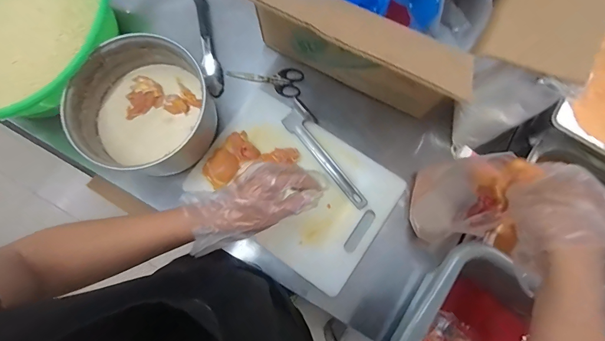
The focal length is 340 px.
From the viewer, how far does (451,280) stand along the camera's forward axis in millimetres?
451

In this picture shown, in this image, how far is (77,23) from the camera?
645 millimetres

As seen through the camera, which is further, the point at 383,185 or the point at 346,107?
the point at 346,107

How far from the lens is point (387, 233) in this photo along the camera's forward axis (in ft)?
2.022

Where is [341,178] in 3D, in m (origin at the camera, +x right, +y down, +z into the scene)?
(0.073, 0.015, 0.637)

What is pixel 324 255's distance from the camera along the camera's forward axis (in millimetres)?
609

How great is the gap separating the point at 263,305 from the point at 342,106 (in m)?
0.444

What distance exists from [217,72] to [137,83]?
15.3 centimetres

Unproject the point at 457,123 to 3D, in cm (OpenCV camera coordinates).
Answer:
(28.5, -8.6, 62.7)

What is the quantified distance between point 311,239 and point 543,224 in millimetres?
365

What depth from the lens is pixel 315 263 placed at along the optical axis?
0.611m

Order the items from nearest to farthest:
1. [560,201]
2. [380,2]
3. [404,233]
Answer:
1. [560,201]
2. [380,2]
3. [404,233]

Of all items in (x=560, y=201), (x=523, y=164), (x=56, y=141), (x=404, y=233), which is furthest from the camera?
(x=56, y=141)

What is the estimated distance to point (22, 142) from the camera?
6.745 feet

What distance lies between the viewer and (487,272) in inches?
22.32

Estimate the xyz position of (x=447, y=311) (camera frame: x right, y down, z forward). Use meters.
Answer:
(0.248, 0.240, 0.583)

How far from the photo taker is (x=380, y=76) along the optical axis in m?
0.592

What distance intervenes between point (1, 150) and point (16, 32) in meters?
1.863

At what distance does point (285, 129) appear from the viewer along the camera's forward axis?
0.649m

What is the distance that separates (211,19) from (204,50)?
8.8cm

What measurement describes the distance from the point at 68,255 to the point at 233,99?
0.409 m

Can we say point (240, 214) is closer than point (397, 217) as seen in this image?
Yes

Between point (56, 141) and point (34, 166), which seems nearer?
point (56, 141)
